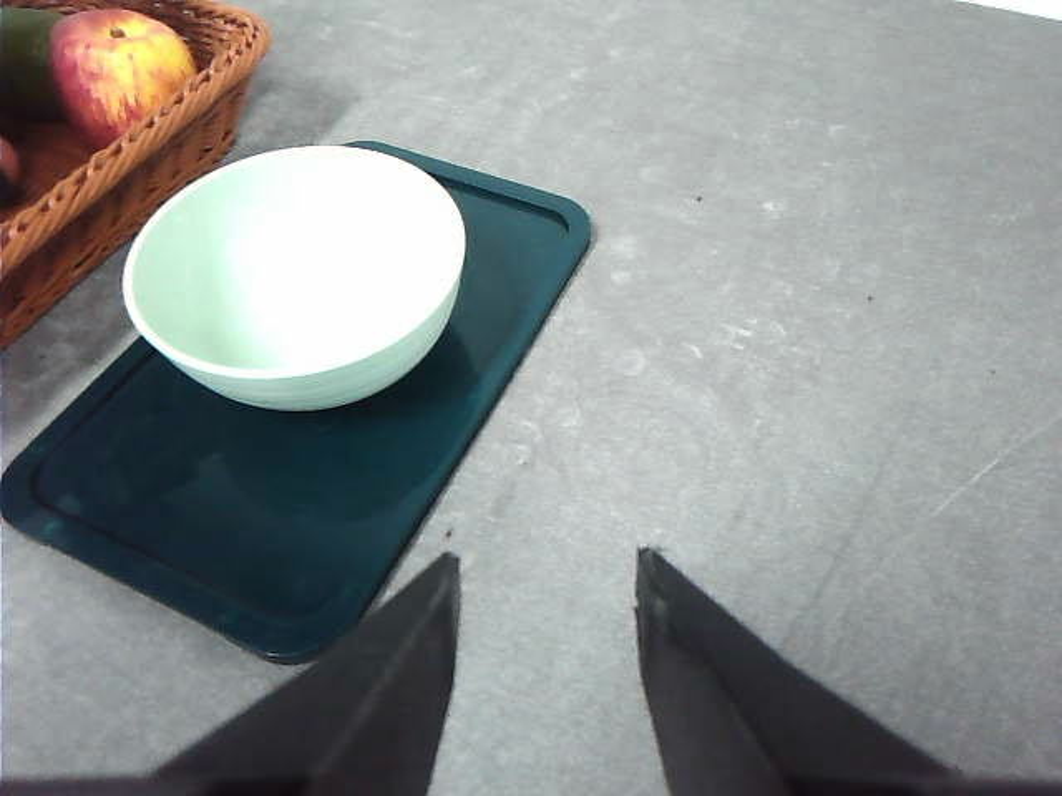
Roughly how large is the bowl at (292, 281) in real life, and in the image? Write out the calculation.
True span ≈ 12.6 cm
Edges: (123, 277), (458, 277)
Span in the image = 458 - 123 = 335 px
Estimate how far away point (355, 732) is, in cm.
7.4
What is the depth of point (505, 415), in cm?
33.2
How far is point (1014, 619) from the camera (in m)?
0.280
